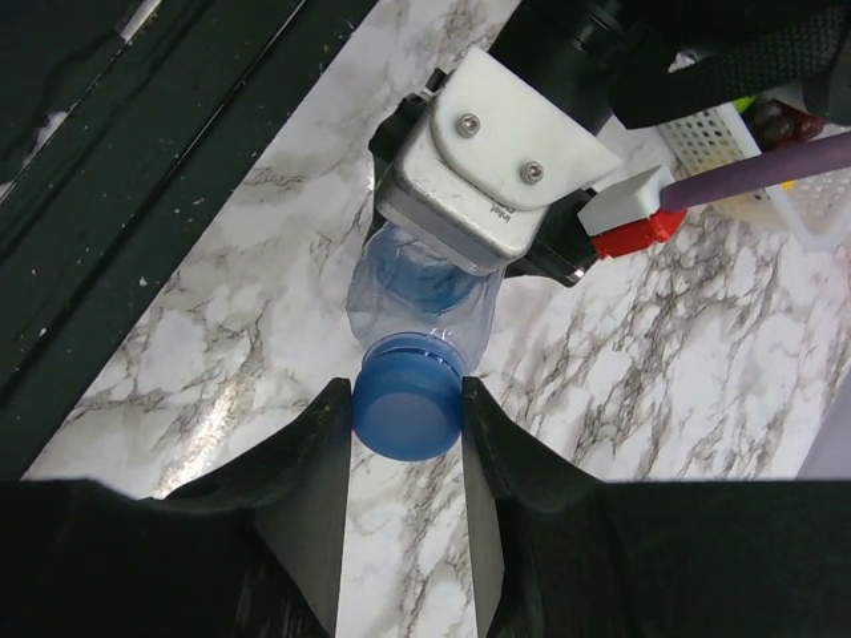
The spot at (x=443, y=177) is 27cm above the table.
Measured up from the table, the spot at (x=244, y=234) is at 0cm.
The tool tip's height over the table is 25cm.
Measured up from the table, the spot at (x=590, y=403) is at 0cm.
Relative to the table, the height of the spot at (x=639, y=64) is 24cm.
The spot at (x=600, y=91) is 23cm above the table.
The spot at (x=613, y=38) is 24cm above the table.
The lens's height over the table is 39cm.
